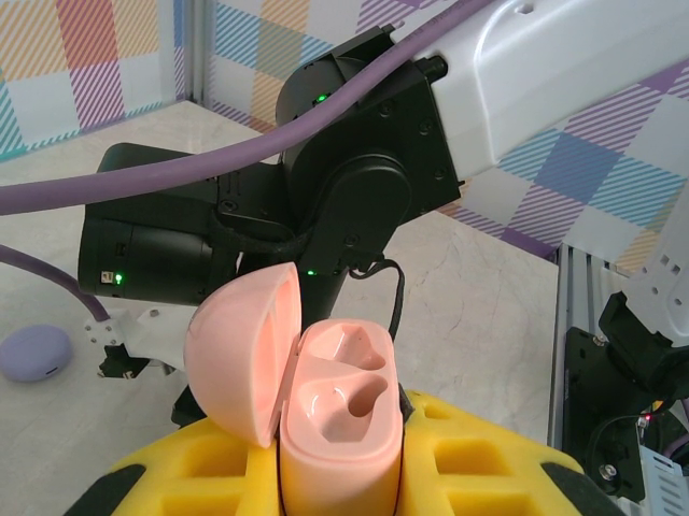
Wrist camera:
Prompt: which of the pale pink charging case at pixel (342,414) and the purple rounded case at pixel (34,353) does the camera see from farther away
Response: the purple rounded case

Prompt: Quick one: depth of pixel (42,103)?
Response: Somewhere near 579 mm.

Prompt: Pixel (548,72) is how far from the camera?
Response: It's about 157 mm away.

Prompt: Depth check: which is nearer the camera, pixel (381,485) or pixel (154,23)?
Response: The closer one is pixel (381,485).

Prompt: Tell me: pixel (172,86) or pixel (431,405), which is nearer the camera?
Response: Pixel (431,405) is closer to the camera.

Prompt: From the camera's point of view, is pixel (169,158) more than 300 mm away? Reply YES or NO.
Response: NO

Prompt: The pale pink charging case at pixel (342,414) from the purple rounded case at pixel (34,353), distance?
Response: The distance is about 358 mm.

